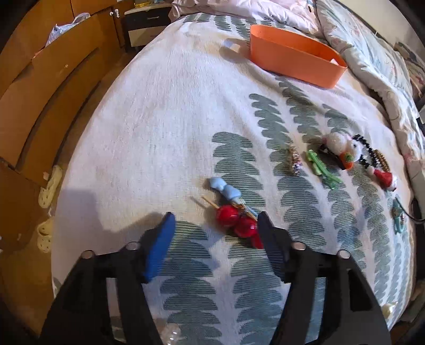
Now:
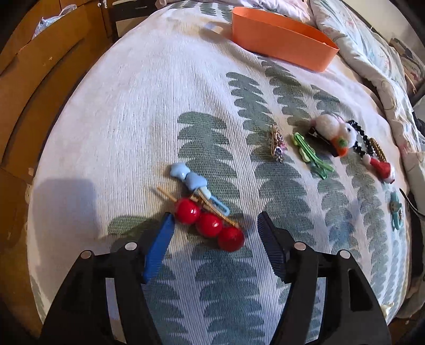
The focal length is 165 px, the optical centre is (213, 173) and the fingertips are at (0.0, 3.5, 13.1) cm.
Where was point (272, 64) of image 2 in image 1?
[288, 84]
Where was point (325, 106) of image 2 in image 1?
[334, 123]
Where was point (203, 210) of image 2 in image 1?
[241, 216]
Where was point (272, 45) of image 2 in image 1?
[286, 65]
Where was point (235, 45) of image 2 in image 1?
[254, 65]
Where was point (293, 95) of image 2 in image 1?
[307, 114]
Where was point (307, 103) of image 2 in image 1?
[319, 121]
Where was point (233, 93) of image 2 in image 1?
[256, 114]
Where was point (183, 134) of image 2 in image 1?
[218, 152]
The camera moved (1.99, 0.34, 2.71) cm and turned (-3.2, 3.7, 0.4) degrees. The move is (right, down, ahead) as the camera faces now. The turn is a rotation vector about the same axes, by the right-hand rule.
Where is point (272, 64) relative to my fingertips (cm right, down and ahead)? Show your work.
Same point in image 1: (288, 84)
Lens distortion: too large to triangulate
Depth by eye ≈ 18.9 cm
Right of the camera ≈ 8.5 cm
Down from the camera ≈ -15.8 cm
From the fingertips = (right, down, depth) - fingertips = (8.5, -15.8, 18.9) - (0.0, 3.5, 13.1) = (8.5, -19.3, 5.8) cm
Would closing now pinch that exact spot? no
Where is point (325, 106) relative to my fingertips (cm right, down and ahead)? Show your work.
Same point in image 1: (334, 123)
Lens distortion: too large to triangulate
Depth by eye ≈ 18.1 cm
Right of the camera ≈ 15.9 cm
Down from the camera ≈ -9.5 cm
From the fingertips = (right, down, depth) - fingertips = (15.9, -9.5, 18.1) - (0.0, 3.5, 13.1) = (15.9, -13.0, 5.0) cm
Would closing now pinch that exact spot? no
